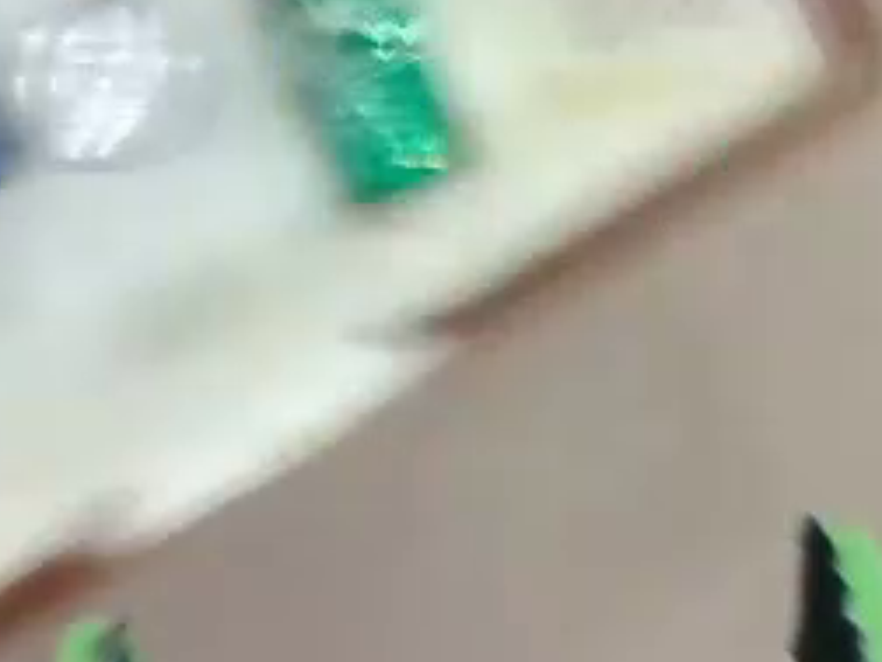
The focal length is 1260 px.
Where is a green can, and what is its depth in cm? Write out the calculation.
Pixel: (341, 19)
Edge pixels: (273, 54), (415, 2)
Span in the image = sqrt((415 - 273)**2 + (54 - 2)**2) = 151 px
Actual span ~ 5.5 cm
Depth = focal length * actual span / span in the image = 1260 * 5.5 / 151 = 45.9 cm
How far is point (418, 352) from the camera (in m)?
0.303
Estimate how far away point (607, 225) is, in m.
0.313
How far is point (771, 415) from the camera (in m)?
0.560
